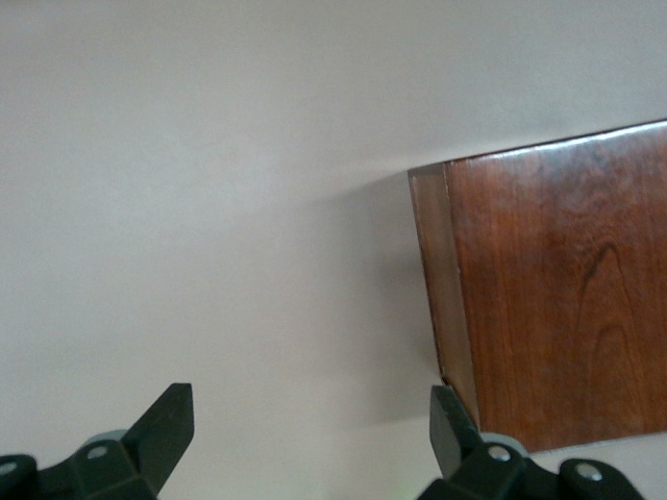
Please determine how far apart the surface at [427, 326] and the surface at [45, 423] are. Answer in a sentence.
The direct distance between the surface at [427, 326] and the surface at [45, 423] works out to 0.666 m.
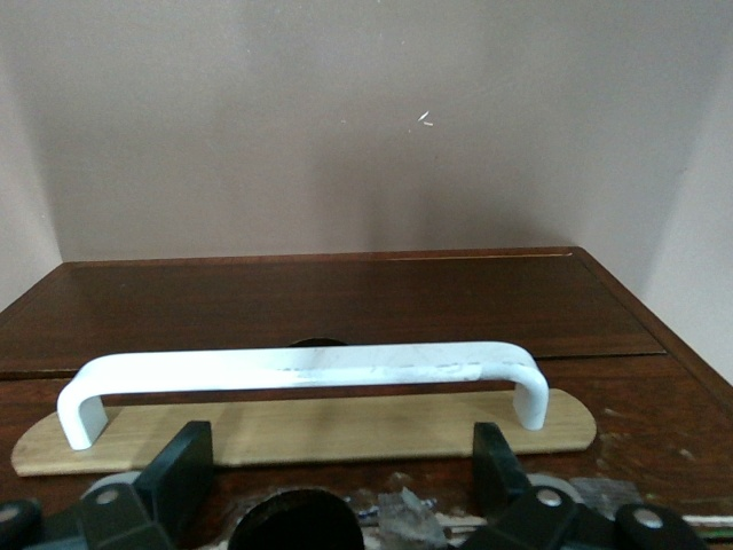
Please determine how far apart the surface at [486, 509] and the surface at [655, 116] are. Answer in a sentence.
The direct distance between the surface at [486, 509] and the surface at [655, 116] works out to 0.248 m.
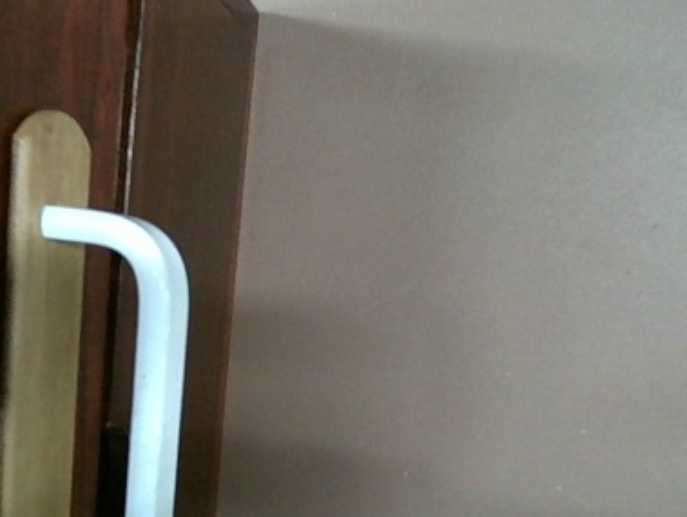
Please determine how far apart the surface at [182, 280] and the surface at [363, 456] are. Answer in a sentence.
The direct distance between the surface at [182, 280] and the surface at [363, 456] works out to 0.170 m.
